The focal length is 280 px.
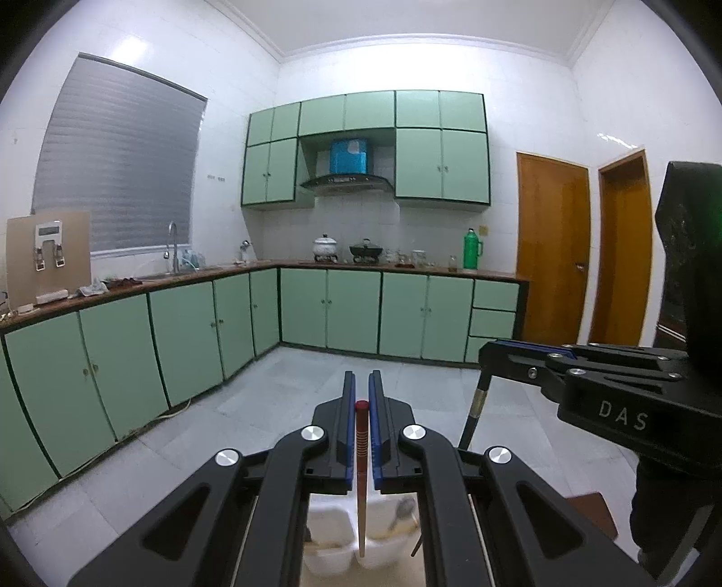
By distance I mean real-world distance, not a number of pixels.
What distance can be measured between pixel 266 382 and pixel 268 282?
0.866m

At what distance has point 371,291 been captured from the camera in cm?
222.4

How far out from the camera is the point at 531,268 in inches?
91.04

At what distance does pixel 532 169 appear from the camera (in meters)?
2.088

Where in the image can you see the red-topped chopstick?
(362, 469)

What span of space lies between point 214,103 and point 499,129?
108.50 inches

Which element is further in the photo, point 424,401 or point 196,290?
point 424,401

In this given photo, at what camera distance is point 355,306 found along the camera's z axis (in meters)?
2.284

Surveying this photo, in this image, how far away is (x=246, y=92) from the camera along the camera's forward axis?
2101 mm

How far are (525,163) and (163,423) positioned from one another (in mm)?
3566

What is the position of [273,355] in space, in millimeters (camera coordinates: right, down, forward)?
(-775, 426, 2331)

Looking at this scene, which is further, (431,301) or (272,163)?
(272,163)

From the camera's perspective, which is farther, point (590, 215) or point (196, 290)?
point (590, 215)

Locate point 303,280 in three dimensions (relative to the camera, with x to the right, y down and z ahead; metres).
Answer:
(-0.500, -0.234, 2.357)

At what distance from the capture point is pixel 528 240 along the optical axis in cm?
226.6

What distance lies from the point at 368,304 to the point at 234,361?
114.7 centimetres

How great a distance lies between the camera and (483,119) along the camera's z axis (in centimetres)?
174.7

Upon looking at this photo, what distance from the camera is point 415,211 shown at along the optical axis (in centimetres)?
249.2
